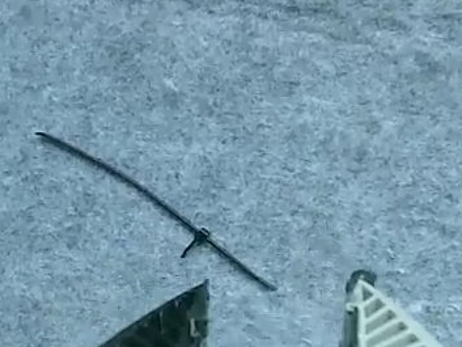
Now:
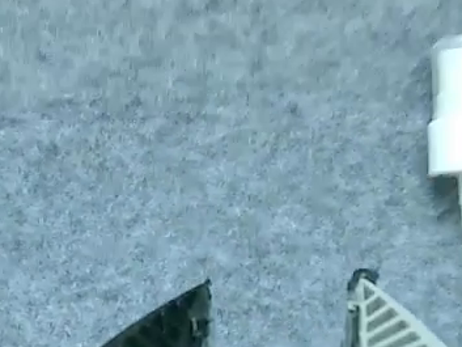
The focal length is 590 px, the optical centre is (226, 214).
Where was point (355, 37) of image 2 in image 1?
out of view
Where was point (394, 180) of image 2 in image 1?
out of view
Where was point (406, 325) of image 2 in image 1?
on the gripper
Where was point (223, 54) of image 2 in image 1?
out of view
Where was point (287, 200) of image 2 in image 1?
out of view
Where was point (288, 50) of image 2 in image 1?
out of view
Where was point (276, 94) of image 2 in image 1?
out of view
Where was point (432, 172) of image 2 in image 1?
out of view
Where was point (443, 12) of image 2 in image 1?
out of view
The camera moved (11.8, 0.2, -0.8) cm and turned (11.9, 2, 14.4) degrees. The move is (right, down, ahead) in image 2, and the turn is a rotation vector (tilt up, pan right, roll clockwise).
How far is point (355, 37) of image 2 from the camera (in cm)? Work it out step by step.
In image 1: out of view, so can't triangulate
Depth ≈ 20.2 cm
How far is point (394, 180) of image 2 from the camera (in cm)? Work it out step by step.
In image 1: out of view, so can't triangulate
Depth ≈ 20.2 cm
